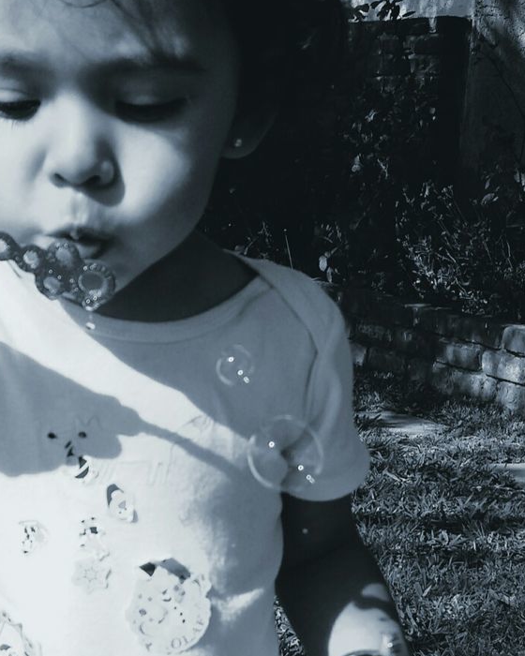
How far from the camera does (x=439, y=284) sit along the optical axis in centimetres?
277

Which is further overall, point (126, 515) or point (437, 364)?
point (437, 364)

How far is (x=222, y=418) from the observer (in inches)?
25.3

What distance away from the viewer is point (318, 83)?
807 mm

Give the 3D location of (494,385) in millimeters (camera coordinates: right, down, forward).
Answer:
(540, 134, 2679)

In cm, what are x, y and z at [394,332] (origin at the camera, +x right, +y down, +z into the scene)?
(30, 1, 261)

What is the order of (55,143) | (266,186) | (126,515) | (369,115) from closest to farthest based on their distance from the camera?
(55,143), (126,515), (266,186), (369,115)

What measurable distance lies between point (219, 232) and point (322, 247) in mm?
746

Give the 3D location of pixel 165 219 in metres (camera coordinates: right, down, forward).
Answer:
(-0.05, -0.05, 0.56)

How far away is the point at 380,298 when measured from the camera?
8.56ft

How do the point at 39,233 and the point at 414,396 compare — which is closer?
the point at 39,233

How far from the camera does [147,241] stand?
1.85 feet

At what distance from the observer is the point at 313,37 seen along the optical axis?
76cm

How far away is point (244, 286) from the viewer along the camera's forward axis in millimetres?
687

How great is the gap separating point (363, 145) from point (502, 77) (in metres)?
0.34

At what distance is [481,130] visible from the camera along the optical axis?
114 inches

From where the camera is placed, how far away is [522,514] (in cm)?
200

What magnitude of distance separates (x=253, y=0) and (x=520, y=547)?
1427 mm

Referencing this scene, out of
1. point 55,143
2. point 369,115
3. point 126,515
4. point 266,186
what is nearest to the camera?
point 55,143

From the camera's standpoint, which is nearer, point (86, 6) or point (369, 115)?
point (86, 6)

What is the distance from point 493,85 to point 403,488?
1.04 meters

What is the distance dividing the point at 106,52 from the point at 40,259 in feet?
0.33

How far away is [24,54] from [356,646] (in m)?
0.41
